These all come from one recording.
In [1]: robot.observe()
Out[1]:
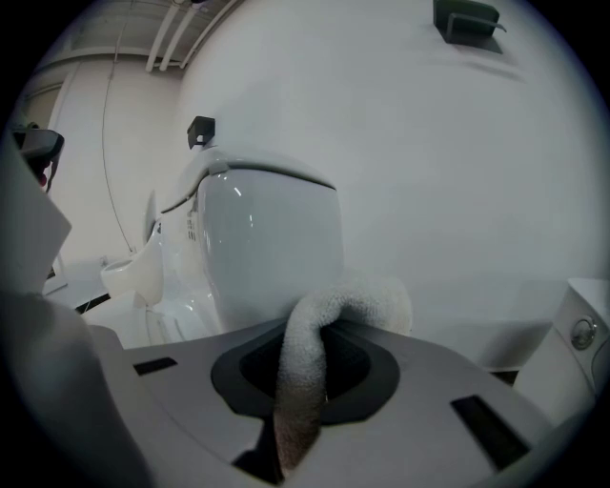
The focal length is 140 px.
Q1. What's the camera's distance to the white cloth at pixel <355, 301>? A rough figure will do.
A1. ~9 cm

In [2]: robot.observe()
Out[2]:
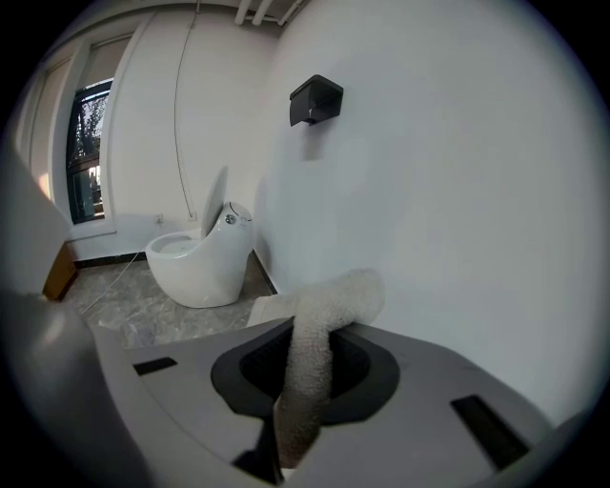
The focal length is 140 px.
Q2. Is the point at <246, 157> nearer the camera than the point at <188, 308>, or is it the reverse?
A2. the point at <188, 308>

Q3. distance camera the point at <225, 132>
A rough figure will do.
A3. ~111 cm

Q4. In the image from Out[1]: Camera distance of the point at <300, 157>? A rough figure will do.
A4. ~39 cm

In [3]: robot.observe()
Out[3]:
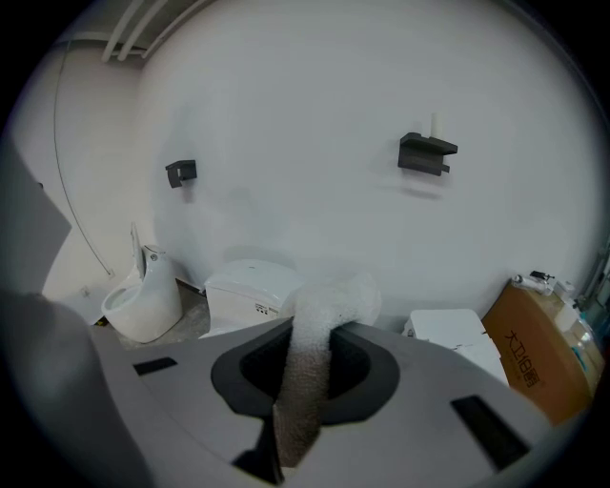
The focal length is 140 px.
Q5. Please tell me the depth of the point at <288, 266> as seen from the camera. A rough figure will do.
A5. ~77 cm

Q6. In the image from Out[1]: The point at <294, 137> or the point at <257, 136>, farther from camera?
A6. the point at <257, 136>

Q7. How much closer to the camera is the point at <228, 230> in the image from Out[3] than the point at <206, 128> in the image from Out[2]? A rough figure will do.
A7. 20 cm

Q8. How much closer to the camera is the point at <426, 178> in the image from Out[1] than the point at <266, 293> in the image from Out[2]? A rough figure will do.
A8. 83 cm

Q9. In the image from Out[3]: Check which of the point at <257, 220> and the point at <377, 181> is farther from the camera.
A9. the point at <257, 220>

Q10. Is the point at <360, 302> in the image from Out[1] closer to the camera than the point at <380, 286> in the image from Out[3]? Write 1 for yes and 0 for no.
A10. 1

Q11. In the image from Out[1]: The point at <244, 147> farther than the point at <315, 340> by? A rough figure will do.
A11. ~40 cm

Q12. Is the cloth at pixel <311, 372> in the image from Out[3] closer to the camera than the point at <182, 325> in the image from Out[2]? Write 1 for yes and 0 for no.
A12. 1

